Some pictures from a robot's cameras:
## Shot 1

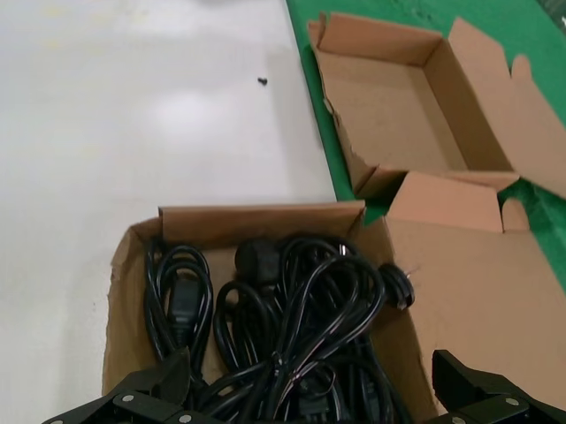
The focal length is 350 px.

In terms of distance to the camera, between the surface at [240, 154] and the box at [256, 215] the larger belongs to the surface at [240, 154].
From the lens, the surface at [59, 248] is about 27.9 centimetres away.
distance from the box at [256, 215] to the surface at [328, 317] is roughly 9.6 centimetres
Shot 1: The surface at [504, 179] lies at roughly 37.6 centimetres from the camera.
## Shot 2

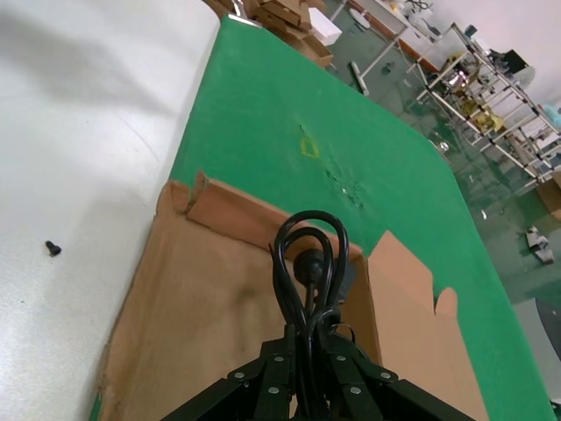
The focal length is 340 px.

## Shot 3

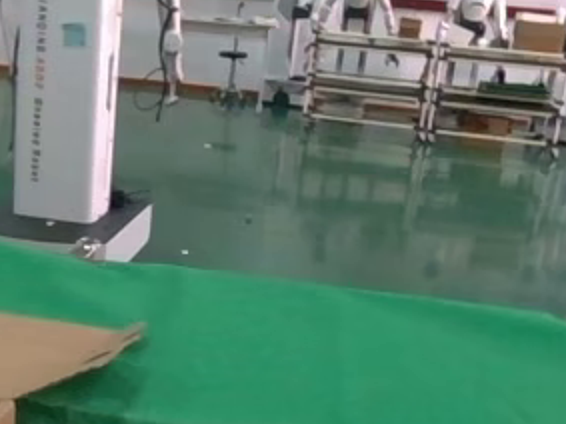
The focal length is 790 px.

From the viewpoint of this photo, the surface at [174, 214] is 377.7 centimetres away.
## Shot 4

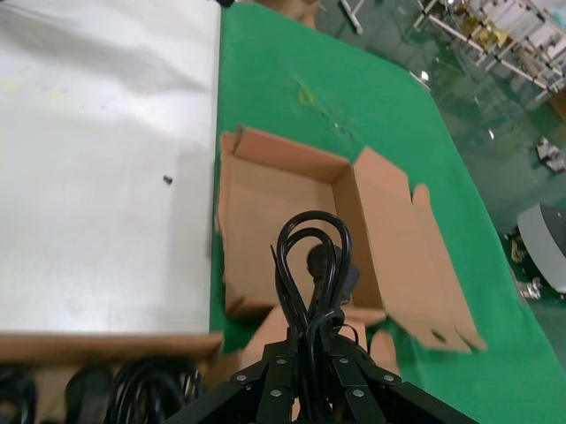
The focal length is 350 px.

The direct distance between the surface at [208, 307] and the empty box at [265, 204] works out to 16.6 centimetres.
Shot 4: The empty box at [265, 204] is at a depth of 48.3 centimetres.
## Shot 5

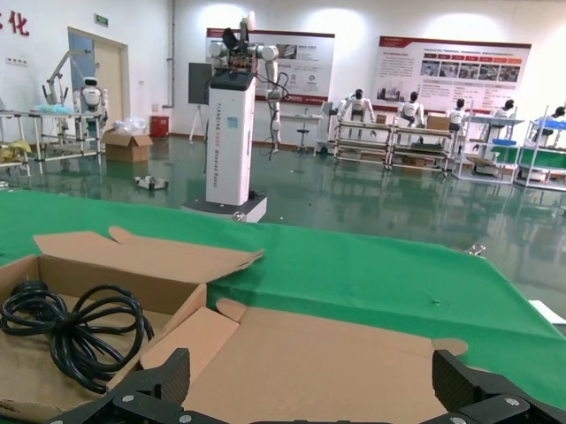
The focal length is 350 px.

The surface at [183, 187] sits 404.9 centimetres from the camera.
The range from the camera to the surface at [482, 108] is 600.6 centimetres.
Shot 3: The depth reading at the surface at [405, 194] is 463.6 centimetres.
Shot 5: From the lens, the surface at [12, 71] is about 445.7 centimetres away.
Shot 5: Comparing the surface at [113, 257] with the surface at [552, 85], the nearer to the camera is the surface at [113, 257].
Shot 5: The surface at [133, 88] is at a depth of 617.6 centimetres.
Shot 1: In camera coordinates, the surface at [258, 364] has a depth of 23.4 centimetres.
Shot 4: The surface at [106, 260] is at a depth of 35.7 centimetres.
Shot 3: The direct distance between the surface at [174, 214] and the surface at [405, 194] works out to 149.3 centimetres.
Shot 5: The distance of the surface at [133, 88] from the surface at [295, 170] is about 342.0 centimetres.
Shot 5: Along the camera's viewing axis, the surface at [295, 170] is 531.2 centimetres out.
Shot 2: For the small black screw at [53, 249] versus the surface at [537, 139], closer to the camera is the small black screw at [53, 249].
